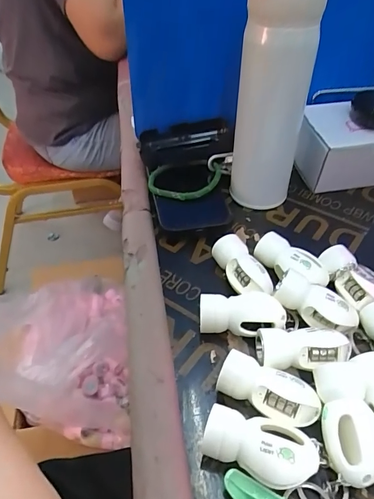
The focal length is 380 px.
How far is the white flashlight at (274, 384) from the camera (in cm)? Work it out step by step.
Edges: (220, 369), (320, 414)
Real size ≈ 7.3 cm
Apparent size = sqrt((320 - 220)^2 + (414 - 369)^2) = 110 px
Depth = focal length * real size / apparent size = 380 * 7.3 / 110 = 25.2 cm
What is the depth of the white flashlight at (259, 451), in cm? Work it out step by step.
Edges: (204, 429), (318, 470)
Real size ≈ 7.2 cm
Apparent size = sqrt((318 - 204)^2 + (470 - 429)^2) = 121 px
Depth = focal length * real size / apparent size = 380 * 7.2 / 121 = 22.6 cm
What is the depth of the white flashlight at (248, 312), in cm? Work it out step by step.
Edges: (199, 314), (286, 314)
Real size ≈ 6.8 cm
Apparent size = 286 - 199 = 87 px
Depth = focal length * real size / apparent size = 380 * 6.8 / 87 = 29.7 cm
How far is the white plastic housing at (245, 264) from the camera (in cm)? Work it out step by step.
Edges: (226, 235), (270, 294)
Real size ≈ 6.5 cm
Apparent size = sqrt((270 - 226)^2 + (294 - 235)^2) = 74 px
Depth = focal length * real size / apparent size = 380 * 6.5 / 74 = 33.4 cm
